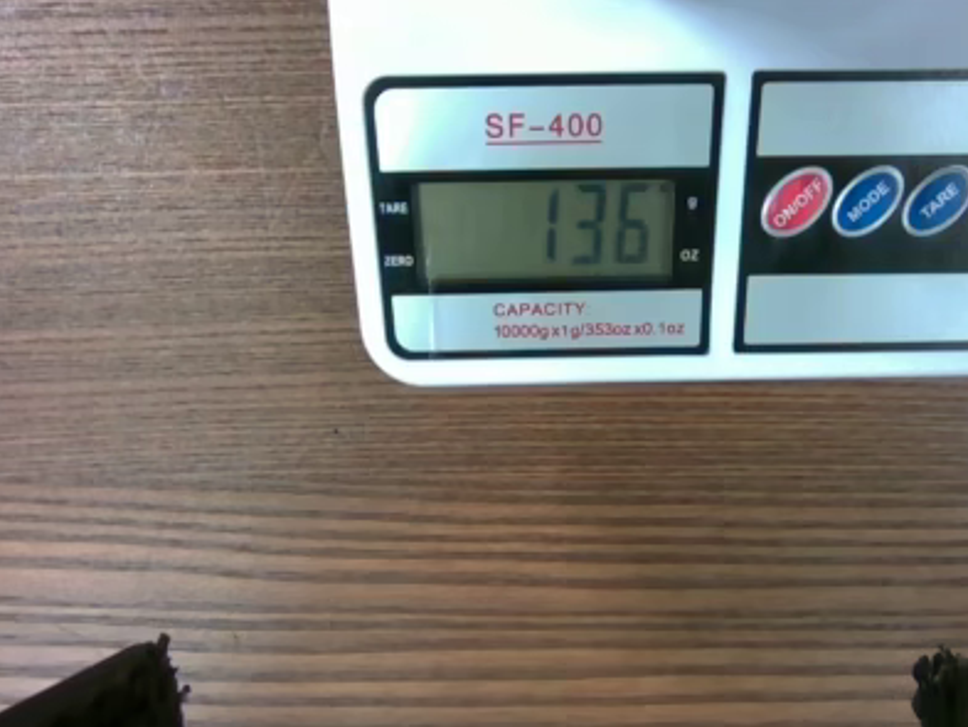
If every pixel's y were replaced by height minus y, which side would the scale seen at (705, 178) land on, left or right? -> Right
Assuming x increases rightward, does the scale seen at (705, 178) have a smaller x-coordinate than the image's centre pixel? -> No
